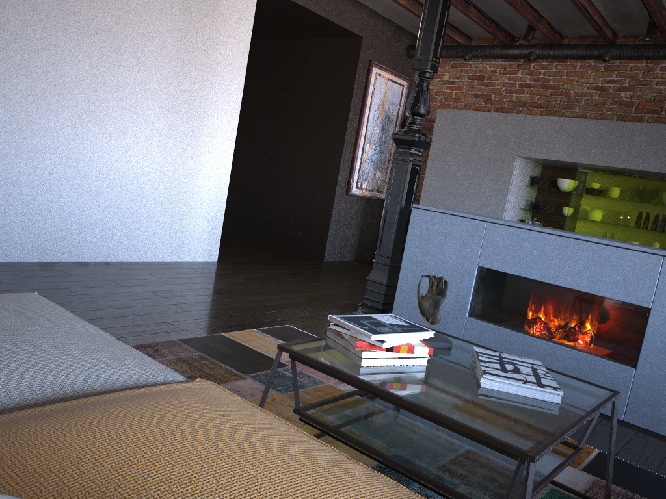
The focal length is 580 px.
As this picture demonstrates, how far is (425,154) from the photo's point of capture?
6849 mm

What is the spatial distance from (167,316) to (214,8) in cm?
270

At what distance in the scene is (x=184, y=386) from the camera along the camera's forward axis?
52.6 inches

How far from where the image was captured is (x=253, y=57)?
7.09m

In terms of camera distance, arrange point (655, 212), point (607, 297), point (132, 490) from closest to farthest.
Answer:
point (132, 490) → point (607, 297) → point (655, 212)

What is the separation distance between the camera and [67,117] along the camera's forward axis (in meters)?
3.90

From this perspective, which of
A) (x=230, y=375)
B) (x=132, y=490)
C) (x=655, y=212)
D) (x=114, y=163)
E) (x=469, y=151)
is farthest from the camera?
(x=469, y=151)

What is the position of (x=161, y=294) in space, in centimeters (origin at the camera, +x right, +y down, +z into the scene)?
(-109, 26, 365)

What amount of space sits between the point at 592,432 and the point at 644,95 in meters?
4.04

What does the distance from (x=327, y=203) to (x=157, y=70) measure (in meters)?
2.51

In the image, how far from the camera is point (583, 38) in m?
5.74

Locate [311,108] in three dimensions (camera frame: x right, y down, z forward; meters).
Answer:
(-0.25, -1.63, 6.50)

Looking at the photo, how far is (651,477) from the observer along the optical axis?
2.18 meters

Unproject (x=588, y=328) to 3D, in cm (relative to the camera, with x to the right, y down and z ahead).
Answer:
(127, 37, 287)

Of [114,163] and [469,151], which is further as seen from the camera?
[469,151]

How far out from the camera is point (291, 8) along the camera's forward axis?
545cm

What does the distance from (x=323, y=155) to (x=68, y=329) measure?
198 inches

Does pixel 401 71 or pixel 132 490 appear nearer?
pixel 132 490

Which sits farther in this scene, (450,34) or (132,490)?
(450,34)

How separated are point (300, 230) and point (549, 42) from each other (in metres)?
3.30

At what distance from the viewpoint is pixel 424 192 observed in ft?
19.8

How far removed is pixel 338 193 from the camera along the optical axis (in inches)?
248

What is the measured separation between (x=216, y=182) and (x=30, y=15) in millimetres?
1862
